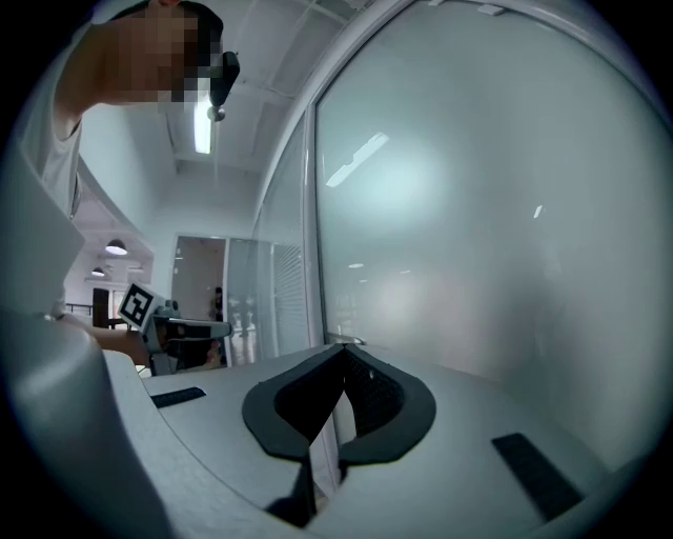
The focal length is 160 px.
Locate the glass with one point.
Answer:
(473, 233)

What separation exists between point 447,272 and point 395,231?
0.413 feet

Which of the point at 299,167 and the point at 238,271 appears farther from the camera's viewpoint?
the point at 238,271

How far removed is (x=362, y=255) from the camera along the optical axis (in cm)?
37.7

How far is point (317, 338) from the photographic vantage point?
47.1 centimetres

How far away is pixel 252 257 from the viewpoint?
2118mm

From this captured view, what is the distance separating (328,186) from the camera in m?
0.524

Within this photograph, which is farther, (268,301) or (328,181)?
(268,301)

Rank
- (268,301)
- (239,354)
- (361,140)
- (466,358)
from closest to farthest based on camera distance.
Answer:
(466,358), (361,140), (268,301), (239,354)

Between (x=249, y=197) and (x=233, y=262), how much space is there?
1.304 meters

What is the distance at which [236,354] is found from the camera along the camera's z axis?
7.050 ft

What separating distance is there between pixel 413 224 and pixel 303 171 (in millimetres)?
567

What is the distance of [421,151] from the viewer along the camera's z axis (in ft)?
0.800

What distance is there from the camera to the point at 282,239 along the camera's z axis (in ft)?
2.799

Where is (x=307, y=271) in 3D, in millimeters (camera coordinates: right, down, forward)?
(-107, 12, 512)

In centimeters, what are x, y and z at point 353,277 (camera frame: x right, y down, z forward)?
(3.4, 2.5, 39.8)

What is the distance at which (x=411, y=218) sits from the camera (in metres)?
0.270

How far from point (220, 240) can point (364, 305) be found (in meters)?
3.038
